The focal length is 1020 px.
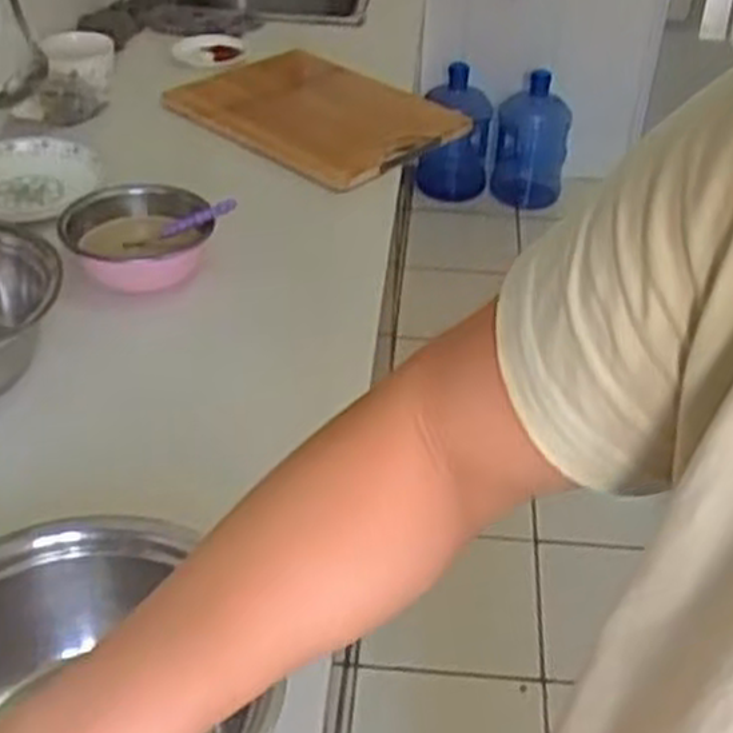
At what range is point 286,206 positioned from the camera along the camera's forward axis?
1255mm

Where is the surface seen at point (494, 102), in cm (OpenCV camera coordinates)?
(35.6, -73.4, 280.7)

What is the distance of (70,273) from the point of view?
1.061m

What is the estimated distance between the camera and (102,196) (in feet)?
3.883

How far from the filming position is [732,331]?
0.925 feet

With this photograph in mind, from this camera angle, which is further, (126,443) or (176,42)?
(176,42)

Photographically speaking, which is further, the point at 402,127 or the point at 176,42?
the point at 176,42

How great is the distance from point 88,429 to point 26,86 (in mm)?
373

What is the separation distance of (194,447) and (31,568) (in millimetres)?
404

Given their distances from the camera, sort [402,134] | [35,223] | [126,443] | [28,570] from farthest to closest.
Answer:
[402,134] → [35,223] → [126,443] → [28,570]

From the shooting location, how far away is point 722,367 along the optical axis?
29.2 centimetres

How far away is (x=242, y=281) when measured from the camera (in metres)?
1.177

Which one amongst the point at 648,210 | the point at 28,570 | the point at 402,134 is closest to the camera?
the point at 648,210

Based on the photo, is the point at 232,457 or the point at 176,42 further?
the point at 176,42

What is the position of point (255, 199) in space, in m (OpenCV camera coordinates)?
(-0.134, -0.203, 1.241)

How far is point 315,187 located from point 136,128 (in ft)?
0.966

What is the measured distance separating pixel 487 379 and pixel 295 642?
13.1 cm

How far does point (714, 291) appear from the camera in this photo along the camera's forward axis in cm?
27.8

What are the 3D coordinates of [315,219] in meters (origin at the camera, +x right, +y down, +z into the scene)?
(-0.062, -0.180, 1.250)

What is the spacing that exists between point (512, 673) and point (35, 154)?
41.16 inches

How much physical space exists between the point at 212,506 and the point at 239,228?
316 millimetres

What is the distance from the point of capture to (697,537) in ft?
0.952

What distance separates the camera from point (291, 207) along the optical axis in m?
1.250
